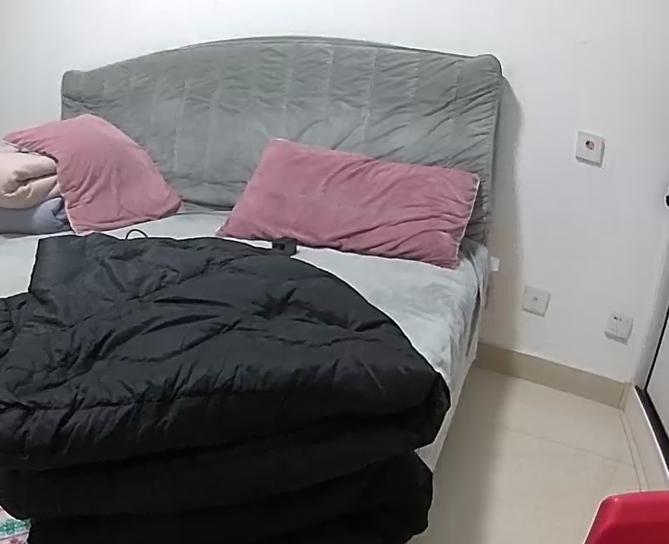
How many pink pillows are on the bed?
There are two pink pillows on the bed.
Give an estimate of the distance between the tiled floor @ (503, 468) and pixel (502, 505). No need to be exact.
Somewhere around 6 inches.
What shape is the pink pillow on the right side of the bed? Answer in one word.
Rectangular
is the black coat @ (204, 402) behind the tiled floor @ (503, 468) depth-wise
No.
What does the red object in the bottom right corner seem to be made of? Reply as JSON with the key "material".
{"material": "plastic"}
Need to know the nearer one: pixel (666, 521) or pixel (502, 505).
It looks like pixel (666, 521) is nearer.
Compute the depth of pixel (43, 134) in camera coordinates. No need to be exact.
65 inches from the camera.
